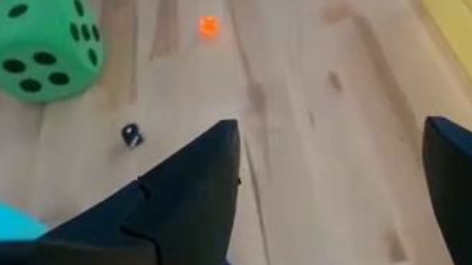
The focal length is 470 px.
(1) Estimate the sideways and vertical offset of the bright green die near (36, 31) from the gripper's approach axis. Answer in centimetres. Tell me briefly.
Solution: The gripper should go 22.3 centimetres left and 5.1 centimetres down.
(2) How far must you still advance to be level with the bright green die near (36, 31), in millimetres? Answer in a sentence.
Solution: Ignoring sideways offset, the bright green die near (36, 31) is ahead of the fingertips along the tool axis by 269 millimetres.
